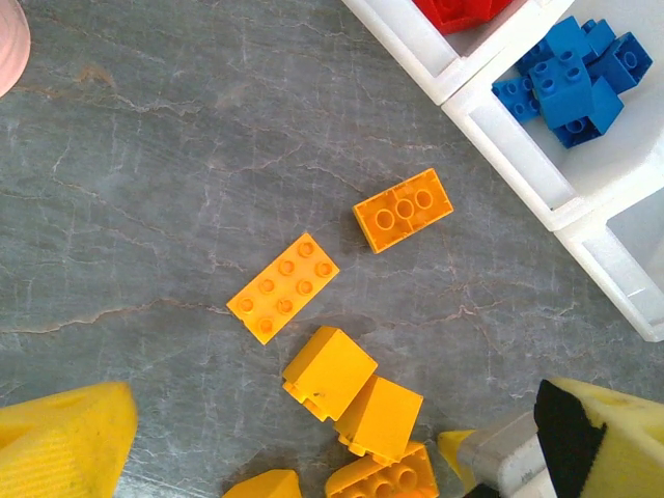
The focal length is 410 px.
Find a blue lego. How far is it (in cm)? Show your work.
Position in the image: (626, 62)
Edge pixels: (608, 81), (641, 46)
Size in the image = sqrt((641 - 608)**2 + (81 - 46)**2) = 48 px
Physical size ~ 3.8 cm
Depth = focal length * physical size / size in the image = 410 * 3.8 / 48 = 32.5 cm
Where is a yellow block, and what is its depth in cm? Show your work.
Position in the image: (377, 424)
Edge pixels: (361, 455), (394, 383)
Size in the image = sqrt((394 - 361)**2 + (455 - 383)**2) = 79 px
Physical size ~ 4.2 cm
Depth = focal length * physical size / size in the image = 410 * 4.2 / 79 = 21.8 cm
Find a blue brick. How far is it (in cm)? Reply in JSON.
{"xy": [591, 127], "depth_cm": 31.1}
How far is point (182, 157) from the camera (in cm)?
23.7
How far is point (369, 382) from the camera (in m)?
0.230
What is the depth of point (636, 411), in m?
0.072
